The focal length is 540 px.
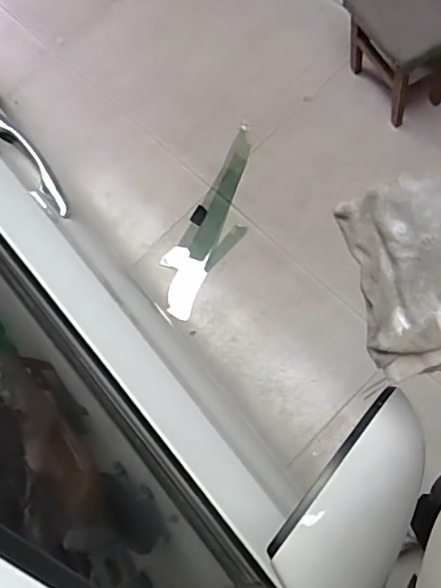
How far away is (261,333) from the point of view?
1.61m

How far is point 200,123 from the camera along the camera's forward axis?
6.360 ft

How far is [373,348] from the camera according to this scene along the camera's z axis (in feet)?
1.40

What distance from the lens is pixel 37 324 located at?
2.400 feet

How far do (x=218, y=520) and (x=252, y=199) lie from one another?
1247 mm

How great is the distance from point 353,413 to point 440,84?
1.03 meters

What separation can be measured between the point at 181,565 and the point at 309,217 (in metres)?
1.12

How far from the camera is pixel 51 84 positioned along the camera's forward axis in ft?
6.89

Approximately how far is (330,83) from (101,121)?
2.497ft

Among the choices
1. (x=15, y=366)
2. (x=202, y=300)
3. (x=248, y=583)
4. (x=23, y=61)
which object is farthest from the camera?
(x=23, y=61)

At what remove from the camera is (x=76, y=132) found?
198.9 cm

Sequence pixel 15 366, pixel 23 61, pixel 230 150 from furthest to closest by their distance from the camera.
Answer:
pixel 23 61, pixel 230 150, pixel 15 366

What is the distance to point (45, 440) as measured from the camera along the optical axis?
1.10m

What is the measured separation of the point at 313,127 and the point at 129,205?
636mm

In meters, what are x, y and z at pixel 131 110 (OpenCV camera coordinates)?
(-0.266, -0.576, 2.007)

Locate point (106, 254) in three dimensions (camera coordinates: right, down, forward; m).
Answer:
(-0.178, -0.053, 0.972)

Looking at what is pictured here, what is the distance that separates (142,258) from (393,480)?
1.37 m

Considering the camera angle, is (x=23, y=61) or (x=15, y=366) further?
(x=23, y=61)

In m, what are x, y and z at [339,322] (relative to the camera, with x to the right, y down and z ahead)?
(0.356, 0.092, 1.573)

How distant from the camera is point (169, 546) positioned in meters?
0.82

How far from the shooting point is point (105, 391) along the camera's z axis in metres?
0.68

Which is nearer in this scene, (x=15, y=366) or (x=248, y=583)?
(x=248, y=583)

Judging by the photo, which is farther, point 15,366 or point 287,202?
point 287,202
